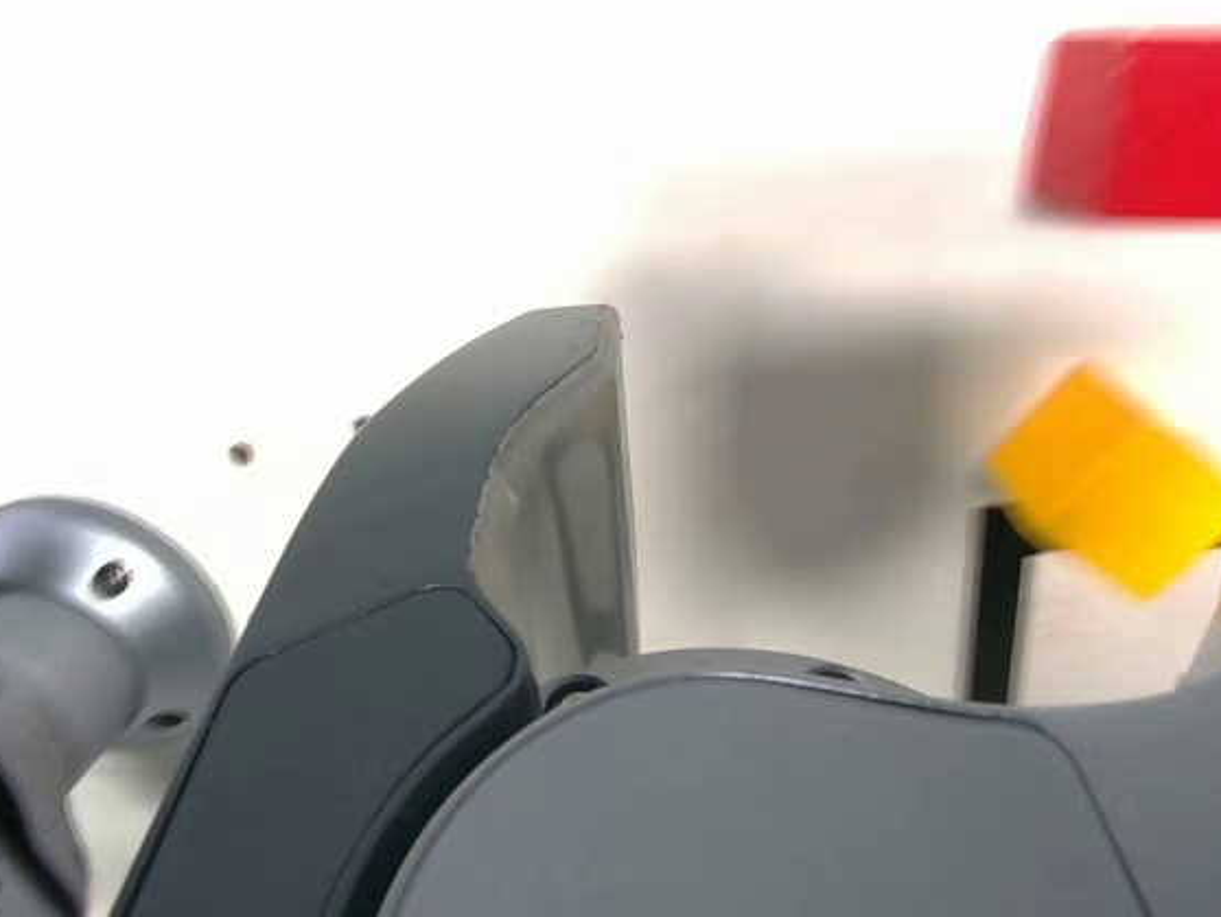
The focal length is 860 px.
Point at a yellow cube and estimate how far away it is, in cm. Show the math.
Pixel: (1117, 476)
Endpoints: (1072, 553), (1168, 420)
Size in the image = sqrt((1168 - 1072)^2 + (553 - 420)^2) = 164 px
Real size: about 4.0 cm
Distance = focal length * real size / size in the image = 860 * 4.0 / 164 = 21.0 cm
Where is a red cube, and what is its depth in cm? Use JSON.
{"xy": [1171, 123], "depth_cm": 17.8}
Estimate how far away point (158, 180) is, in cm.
24.4
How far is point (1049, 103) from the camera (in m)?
0.213
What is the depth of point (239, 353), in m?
0.263
